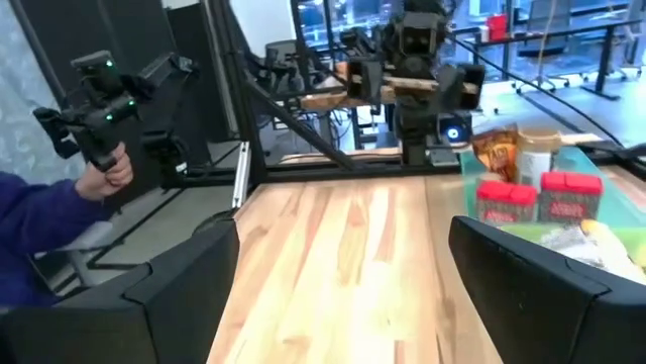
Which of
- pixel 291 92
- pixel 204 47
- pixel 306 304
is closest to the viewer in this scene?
pixel 306 304

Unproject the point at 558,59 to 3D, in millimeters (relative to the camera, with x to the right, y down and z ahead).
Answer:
(2696, -1363, 3671)

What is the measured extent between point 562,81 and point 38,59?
4.96m

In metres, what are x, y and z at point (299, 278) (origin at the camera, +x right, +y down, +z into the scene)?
(-0.030, 0.138, 0.459)

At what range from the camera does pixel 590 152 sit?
0.62 metres

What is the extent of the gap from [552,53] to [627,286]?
4.64 m

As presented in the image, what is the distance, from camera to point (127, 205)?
301.4 centimetres

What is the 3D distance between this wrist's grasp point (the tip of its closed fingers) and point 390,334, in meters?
0.29

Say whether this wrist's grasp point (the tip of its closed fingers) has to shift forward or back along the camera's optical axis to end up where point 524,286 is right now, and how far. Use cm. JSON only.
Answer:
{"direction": "back", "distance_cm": 2.9}

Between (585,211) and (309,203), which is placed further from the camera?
(309,203)

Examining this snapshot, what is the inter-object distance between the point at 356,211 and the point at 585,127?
3153 millimetres

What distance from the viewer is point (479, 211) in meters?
0.44

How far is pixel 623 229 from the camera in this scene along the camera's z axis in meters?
0.35

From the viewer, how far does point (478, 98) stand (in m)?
0.44

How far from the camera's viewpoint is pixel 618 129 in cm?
265.3

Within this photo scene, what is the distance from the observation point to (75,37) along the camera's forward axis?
8.099 feet

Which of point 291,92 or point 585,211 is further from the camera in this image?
point 291,92

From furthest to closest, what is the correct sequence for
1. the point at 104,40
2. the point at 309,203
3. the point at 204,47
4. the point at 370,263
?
the point at 204,47
the point at 104,40
the point at 309,203
the point at 370,263

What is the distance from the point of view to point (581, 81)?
3.68 metres

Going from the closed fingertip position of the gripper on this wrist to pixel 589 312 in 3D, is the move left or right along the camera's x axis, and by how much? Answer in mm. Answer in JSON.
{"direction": "right", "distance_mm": 42}

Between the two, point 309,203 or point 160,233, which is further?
point 160,233

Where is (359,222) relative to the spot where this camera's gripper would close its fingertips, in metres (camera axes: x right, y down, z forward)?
(0.057, 0.056, 0.457)

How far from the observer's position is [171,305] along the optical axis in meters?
0.07

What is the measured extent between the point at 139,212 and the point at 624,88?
5.09 metres

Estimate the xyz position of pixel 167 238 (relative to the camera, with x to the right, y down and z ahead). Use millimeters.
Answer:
(-1109, 420, 2360)

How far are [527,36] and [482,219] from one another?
4.12 m

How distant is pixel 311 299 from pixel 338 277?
0.05 m
